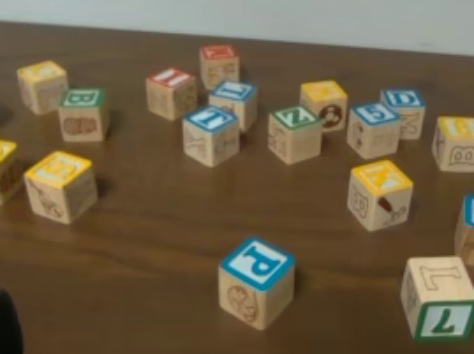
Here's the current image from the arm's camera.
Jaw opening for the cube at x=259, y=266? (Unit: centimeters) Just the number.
4.1
